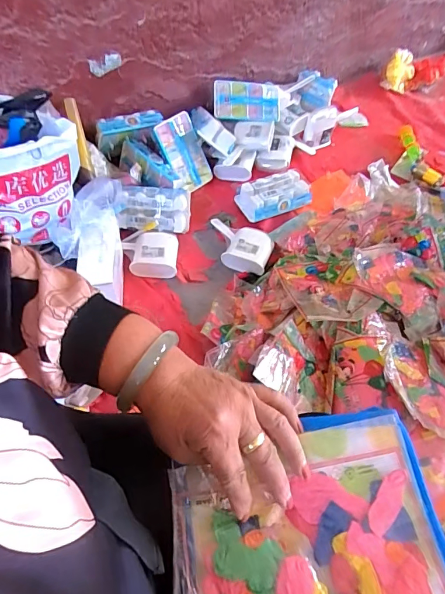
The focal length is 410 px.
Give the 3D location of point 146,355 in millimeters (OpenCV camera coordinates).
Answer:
(-59, 46, 319)

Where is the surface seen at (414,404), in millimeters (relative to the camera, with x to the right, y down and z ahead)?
(323, 181, 689)

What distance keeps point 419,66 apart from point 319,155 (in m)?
0.55

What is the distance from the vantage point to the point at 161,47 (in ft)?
3.13

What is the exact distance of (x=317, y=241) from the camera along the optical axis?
999 millimetres

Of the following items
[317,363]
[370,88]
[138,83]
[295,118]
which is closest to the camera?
[317,363]

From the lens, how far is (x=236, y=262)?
3.175 ft

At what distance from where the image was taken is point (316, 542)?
0.30 m

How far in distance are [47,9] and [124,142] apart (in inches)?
11.84

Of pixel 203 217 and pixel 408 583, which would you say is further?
pixel 203 217

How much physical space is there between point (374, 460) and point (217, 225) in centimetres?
79.0

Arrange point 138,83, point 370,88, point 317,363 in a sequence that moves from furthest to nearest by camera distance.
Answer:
point 370,88 > point 138,83 > point 317,363

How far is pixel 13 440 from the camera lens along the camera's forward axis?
196 mm

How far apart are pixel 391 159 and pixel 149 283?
2.816ft

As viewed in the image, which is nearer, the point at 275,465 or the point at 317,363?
the point at 275,465

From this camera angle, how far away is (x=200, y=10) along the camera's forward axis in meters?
0.95

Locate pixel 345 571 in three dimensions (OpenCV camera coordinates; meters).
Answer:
(0.087, 0.195, 0.291)

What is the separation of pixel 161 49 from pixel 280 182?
41.7cm

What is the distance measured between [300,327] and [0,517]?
2.335 feet

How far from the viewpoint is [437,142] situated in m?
1.28

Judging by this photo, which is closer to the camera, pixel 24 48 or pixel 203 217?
pixel 24 48

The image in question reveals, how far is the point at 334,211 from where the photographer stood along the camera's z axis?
3.513ft

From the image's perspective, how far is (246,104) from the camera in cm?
111.4
